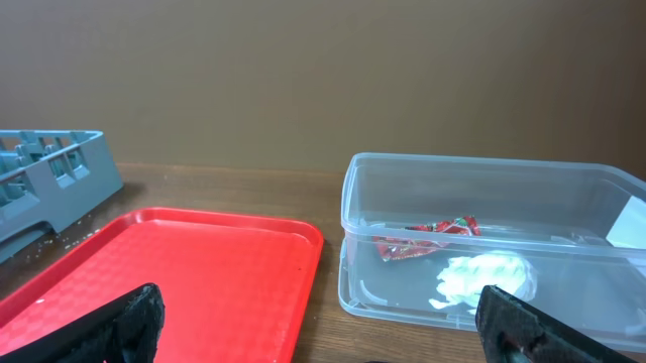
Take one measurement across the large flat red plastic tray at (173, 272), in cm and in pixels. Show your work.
Real span ≈ 30.8 cm
Opposite edges: (33, 278), (310, 292)
Span in the image = √((310 − 33)² + (292 − 278)²) = 277 px
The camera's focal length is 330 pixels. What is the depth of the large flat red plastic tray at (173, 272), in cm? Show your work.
Distance = focal length × real span / span in the image = 330 × 30.8 / 277 = 36.7 cm
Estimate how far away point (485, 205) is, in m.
0.44
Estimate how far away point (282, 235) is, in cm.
44.6
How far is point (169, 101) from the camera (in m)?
0.62
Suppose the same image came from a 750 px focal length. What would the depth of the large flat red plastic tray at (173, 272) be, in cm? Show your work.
Distance = focal length × real span / span in the image = 750 × 30.8 / 277 = 83.4 cm
